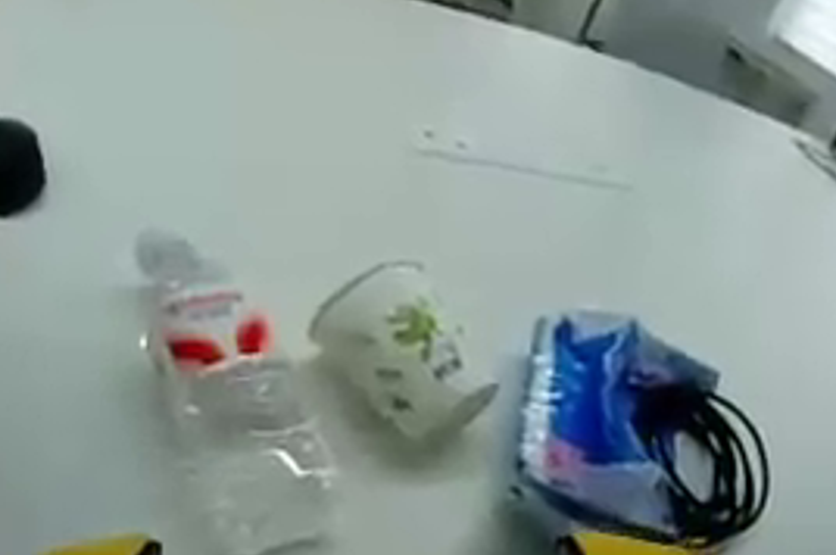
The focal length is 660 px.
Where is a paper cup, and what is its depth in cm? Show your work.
Position in the image: (400, 353)
Edge pixels: (353, 281), (447, 436)
Size in pixels = √((447 − 353)² + (436 − 281)²) = 181 px
Real size ≈ 8.9 cm
Distance = focal length × real size / size in pixels = 660 × 8.9 / 181 = 32.5 cm
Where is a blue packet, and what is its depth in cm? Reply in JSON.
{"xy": [594, 422], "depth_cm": 33.9}
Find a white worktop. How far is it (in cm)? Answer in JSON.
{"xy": [369, 132], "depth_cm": 61.9}
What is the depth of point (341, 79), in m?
0.706
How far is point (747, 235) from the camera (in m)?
0.735
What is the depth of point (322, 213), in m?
0.481
